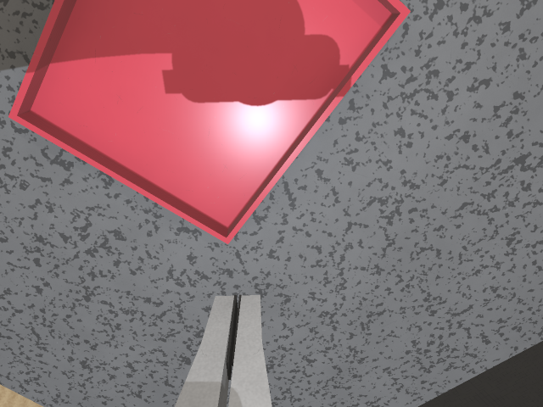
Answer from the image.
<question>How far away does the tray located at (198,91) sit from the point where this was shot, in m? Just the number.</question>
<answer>0.274</answer>
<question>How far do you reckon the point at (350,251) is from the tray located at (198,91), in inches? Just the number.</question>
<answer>8.2</answer>
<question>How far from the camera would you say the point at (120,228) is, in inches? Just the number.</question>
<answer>13.0</answer>
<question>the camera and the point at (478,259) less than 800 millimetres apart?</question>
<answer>yes</answer>
